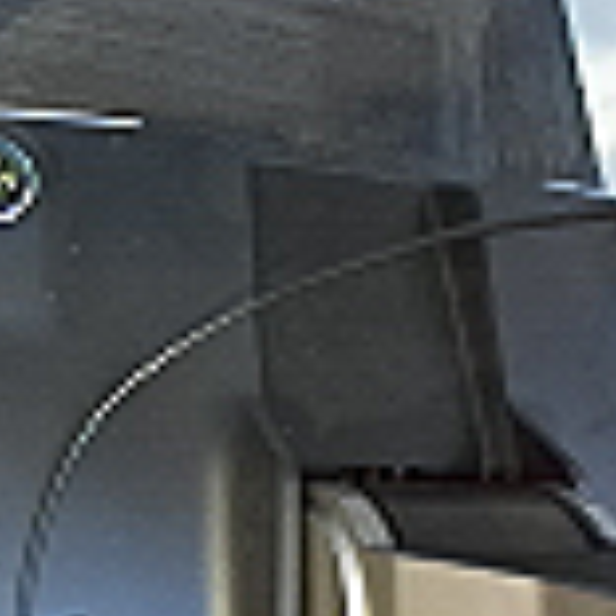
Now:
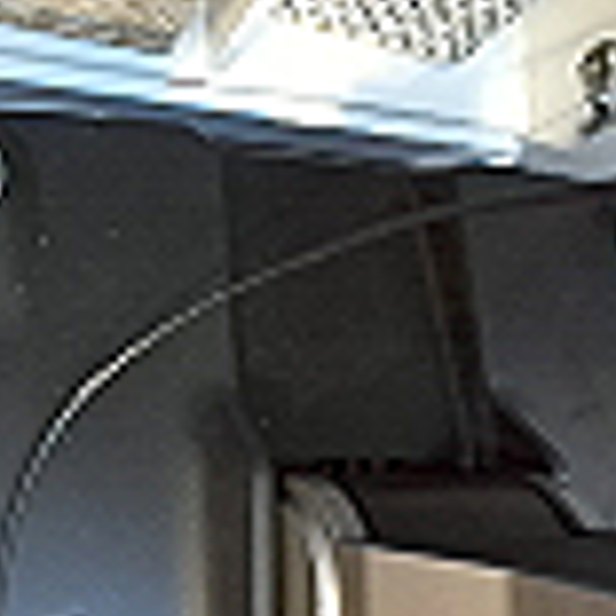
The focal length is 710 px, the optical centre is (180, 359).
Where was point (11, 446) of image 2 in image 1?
[42, 447]
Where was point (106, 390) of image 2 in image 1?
[134, 396]
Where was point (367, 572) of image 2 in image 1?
[395, 579]
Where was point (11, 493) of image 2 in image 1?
[43, 493]
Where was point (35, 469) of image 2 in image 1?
[66, 470]
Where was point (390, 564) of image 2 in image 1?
[418, 572]
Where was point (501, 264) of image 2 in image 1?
[521, 278]
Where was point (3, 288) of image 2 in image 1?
[35, 294]
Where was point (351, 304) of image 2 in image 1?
[373, 315]
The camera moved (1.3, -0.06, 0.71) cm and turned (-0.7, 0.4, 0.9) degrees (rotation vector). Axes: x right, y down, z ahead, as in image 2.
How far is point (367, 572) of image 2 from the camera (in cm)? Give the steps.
Same point in image 1: (395, 579)
Lens distortion: small
With the camera's turn undone = (395, 579) rotated by (0.7, -0.4, -0.9) degrees = (392, 566)
Disparity in x = 392 − 367 = 25 px
Pixels from centre = 392 − 180 = 212 px
Depth = (focal length × move right − pixels from centre × move ahead) ÷ disparity = (710 × 1.3 − 212 × 0.71) ÷ 25 = (923 − 150.52) ÷ 25 = 772.48 ÷ 25 = 30.9 cm
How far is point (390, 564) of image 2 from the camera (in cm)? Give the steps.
Same point in image 1: (418, 572)
Lens distortion: small
With the camera's turn undone = (418, 572) rotated by (0.7, -0.4, -0.9) degrees = (415, 558)
Disparity in x = 415 − 390 = 25 px
Pixels from centre = 415 − 180 = 235 px
Depth = (focal length × move right − pixels from centre × move ahead) ÷ disparity = (710 × 1.3 − 235 × 0.71) ÷ 25 = (923 − 166.85) ÷ 25 = 756.15 ÷ 25 = 30.2 cm
